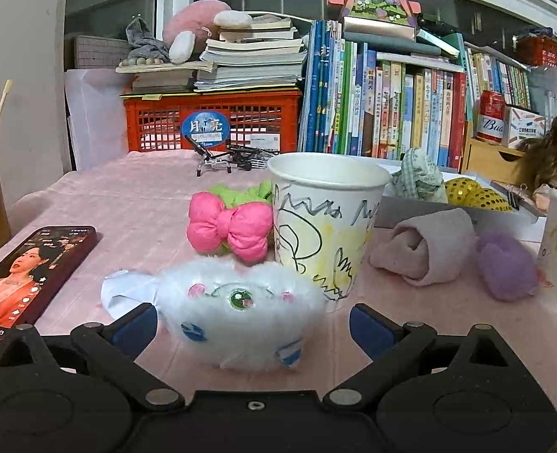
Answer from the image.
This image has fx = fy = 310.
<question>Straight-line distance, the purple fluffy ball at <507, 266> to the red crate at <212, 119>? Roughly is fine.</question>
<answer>572 mm</answer>
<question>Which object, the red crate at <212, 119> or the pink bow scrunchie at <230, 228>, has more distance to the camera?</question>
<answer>The red crate</answer>
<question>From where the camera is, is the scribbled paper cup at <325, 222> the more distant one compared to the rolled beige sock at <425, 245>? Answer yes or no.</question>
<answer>No</answer>
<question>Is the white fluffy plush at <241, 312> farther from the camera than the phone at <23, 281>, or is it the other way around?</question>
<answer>The phone</answer>
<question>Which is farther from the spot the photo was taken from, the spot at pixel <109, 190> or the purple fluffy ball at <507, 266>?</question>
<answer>The spot at pixel <109, 190></answer>
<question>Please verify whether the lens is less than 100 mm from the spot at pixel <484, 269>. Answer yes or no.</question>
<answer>No</answer>
